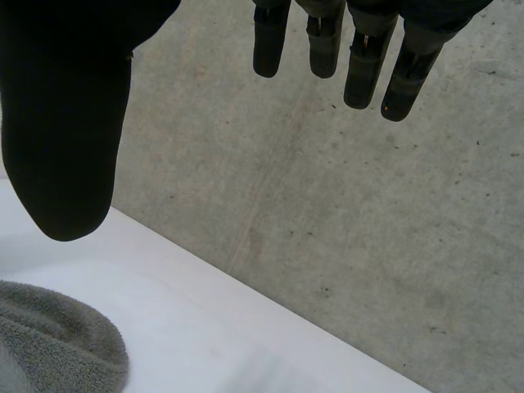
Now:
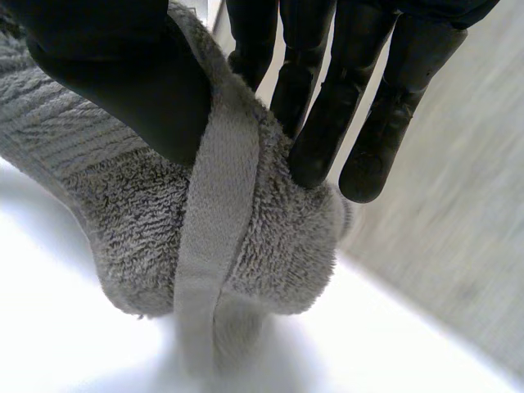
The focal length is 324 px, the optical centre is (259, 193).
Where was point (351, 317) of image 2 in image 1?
[251, 326]
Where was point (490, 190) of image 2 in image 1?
[334, 219]
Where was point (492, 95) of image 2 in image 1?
[331, 153]
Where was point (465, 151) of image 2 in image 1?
[317, 191]
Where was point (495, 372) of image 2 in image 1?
[344, 341]
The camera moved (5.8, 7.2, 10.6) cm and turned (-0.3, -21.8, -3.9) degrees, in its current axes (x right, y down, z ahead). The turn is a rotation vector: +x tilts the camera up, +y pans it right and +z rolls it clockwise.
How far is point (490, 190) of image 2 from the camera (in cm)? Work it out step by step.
Match in image 1: (334, 219)
Lens distortion: small
With the camera's turn undone = (334, 219) rotated by (0.3, 21.8, 3.9) degrees = (482, 233)
Shift in y = 233 - 190 = 43 px
Pixels from centre = 233 - 193 = 40 px
Depth = (focal length · move down - pixels from centre · move ahead) / shift = (324 · 7.2 - 40 · 10.6) / 43 = (2332.8 - 424) / 43 = 1908.8 / 43 = 44.4 cm
